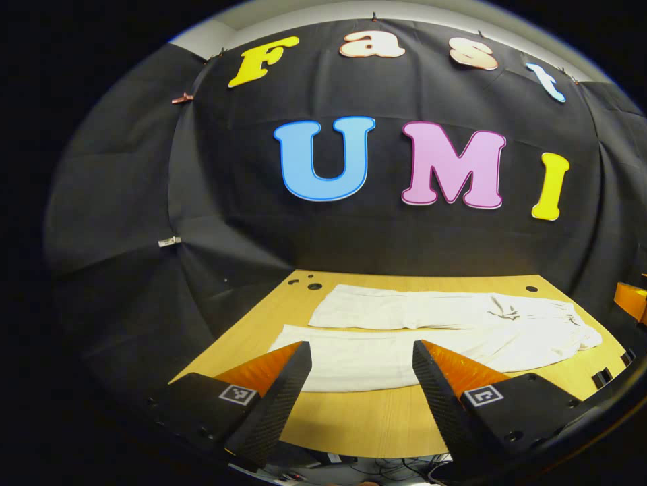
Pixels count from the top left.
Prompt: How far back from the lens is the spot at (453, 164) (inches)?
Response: In camera coordinates, the spot at (453, 164) has a depth of 20.6 in.

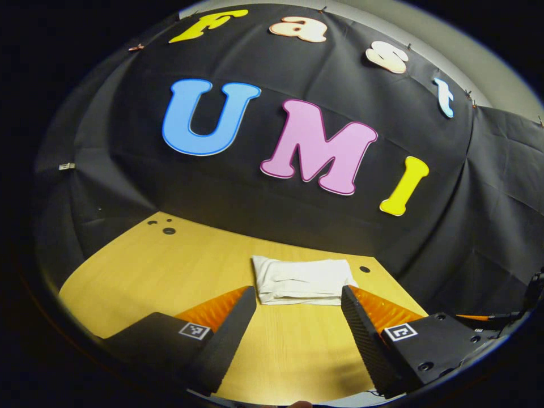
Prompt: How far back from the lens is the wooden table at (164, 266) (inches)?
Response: In camera coordinates, the wooden table at (164, 266) has a depth of 17.7 in.

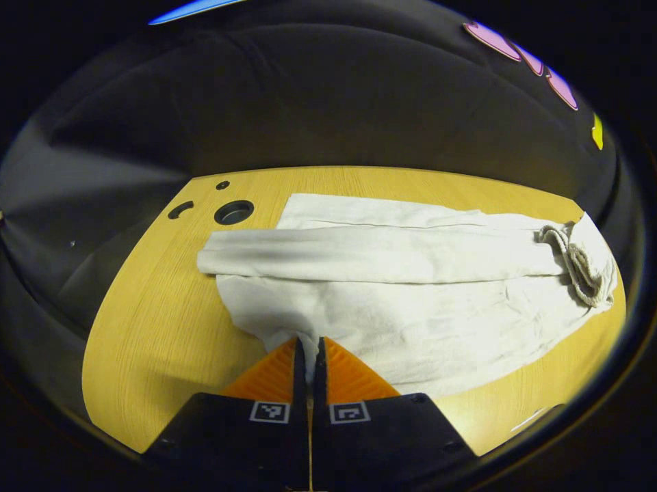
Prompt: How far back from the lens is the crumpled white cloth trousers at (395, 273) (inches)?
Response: In camera coordinates, the crumpled white cloth trousers at (395, 273) has a depth of 6.7 in.

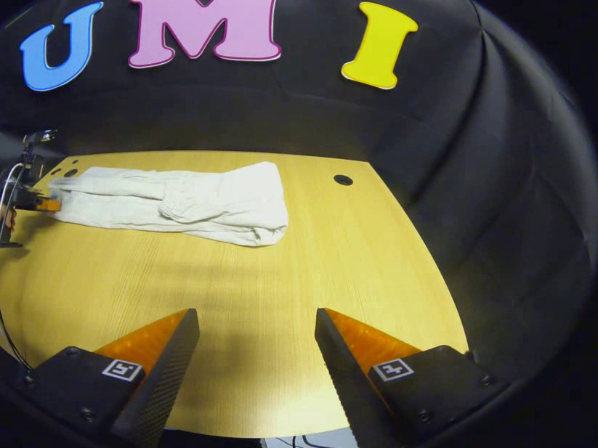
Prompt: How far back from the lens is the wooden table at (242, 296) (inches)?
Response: In camera coordinates, the wooden table at (242, 296) has a depth of 13.4 in.

